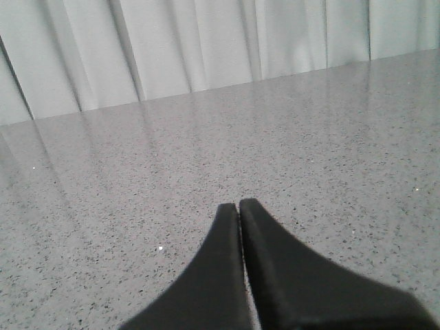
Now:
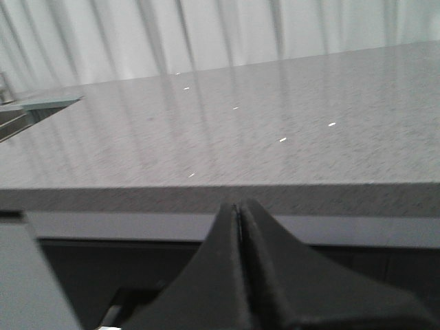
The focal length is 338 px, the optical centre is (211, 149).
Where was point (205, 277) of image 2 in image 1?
on the gripper
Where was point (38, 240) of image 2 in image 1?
out of view
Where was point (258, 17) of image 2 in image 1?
[101, 53]
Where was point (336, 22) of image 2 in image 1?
[193, 56]
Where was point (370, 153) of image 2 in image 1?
hidden
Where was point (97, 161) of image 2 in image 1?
out of view
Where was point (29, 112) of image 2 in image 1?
out of view
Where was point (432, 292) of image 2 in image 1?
out of view
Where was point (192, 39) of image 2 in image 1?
[19, 82]
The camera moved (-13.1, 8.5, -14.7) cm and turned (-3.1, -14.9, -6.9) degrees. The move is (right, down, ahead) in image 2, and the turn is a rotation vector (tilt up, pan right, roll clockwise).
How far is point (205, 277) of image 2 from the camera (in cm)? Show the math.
Same point in image 1: it moves with the camera, so can't triangulate
Estimated depth ≈ 6.8 cm
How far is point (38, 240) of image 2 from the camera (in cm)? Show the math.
Same point in image 1: out of view, so can't triangulate
Estimated depth ≈ 49.5 cm
